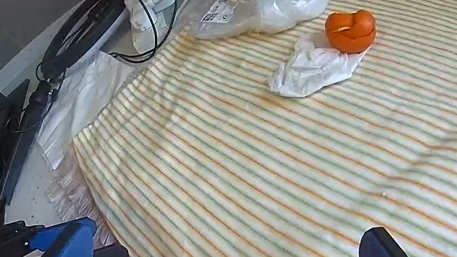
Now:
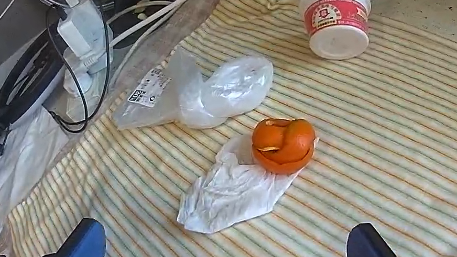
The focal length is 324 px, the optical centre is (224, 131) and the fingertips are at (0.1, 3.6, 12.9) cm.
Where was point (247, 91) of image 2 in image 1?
[313, 0]
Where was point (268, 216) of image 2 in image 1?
[349, 82]
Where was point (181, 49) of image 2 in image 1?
out of view
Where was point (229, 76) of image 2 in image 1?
out of view
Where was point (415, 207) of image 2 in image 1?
out of view
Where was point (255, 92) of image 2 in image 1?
[319, 0]
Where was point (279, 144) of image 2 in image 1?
[350, 24]
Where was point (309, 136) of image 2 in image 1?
[371, 20]
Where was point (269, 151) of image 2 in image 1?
[342, 30]
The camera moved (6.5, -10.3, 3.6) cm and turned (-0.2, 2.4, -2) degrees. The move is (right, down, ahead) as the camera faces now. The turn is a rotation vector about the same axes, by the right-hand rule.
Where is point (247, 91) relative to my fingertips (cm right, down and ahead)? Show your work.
In image 1: (313, 0)
Lens distortion: too large to triangulate
Estimated depth ≈ 28.5 cm
Right of the camera = (x − centre x) × depth ÷ focal length = (247 − 224) × 28.5 ÷ 324 = 2.0 cm
Down from the camera = (y − centre y) × depth ÷ focal length = (91 − 131) × 28.5 ÷ 324 = -3.5 cm
From the fingertips = (right, down, depth) − fingertips = (2.0, -3.5, 28.5) − (0.1, 3.6, 12.9) = (1.9, -7.1, 15.6) cm
Is that point where the fingertips would close? no
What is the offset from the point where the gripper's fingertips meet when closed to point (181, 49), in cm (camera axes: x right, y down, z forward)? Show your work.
In image 1: out of view, so can't triangulate
Estimated depth ≈ 33.1 cm
Right of the camera ≈ -4.6 cm
Down from the camera ≈ -8.6 cm
From the fingertips = (right, down, depth) − fingertips = (-4.6, -8.6, 33.1) − (0.1, 3.6, 12.9) = (-4.7, -12.2, 20.2) cm
Is that point where the fingertips would close? no
